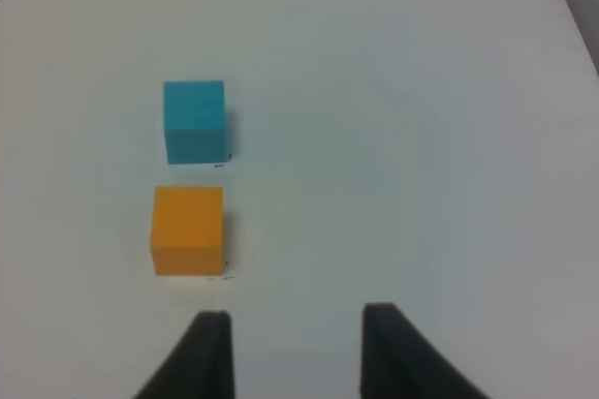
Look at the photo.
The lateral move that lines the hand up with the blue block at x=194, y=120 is 0.043 m to the left.
